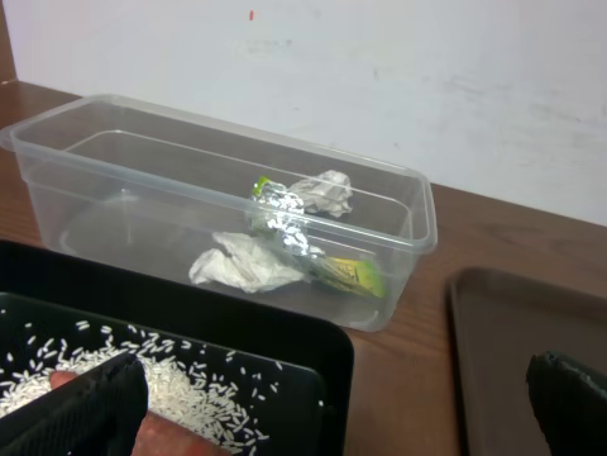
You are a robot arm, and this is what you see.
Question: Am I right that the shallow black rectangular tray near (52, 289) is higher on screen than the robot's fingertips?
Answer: yes

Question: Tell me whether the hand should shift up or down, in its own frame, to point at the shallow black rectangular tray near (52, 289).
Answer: down

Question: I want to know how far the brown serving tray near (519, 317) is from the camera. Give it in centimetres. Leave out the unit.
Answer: 39

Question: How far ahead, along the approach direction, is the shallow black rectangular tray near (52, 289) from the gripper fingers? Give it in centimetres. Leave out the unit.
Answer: 17

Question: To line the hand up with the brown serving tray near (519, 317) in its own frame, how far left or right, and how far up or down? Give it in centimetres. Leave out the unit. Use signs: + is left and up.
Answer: [-18, -18]

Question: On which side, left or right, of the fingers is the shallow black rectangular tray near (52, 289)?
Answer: left

